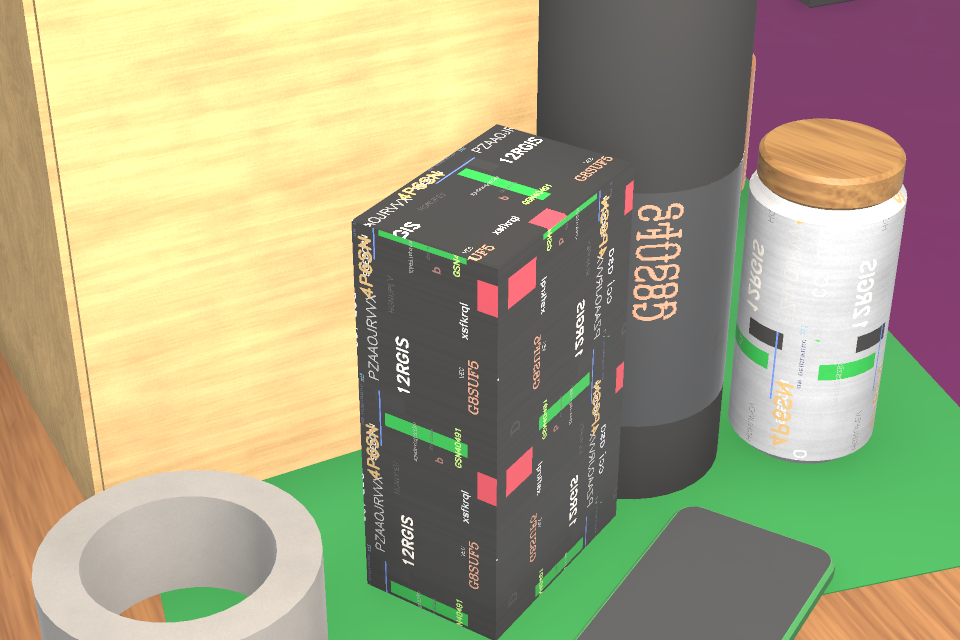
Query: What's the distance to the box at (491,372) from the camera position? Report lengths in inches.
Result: That's 24.9 in.
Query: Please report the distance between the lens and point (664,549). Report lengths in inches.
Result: About 29.0 in from the camera.
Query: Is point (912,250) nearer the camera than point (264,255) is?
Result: no
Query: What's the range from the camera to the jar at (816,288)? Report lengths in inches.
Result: Roughly 29.4 in.
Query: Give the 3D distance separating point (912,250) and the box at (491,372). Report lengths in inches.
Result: approx 80.9 in
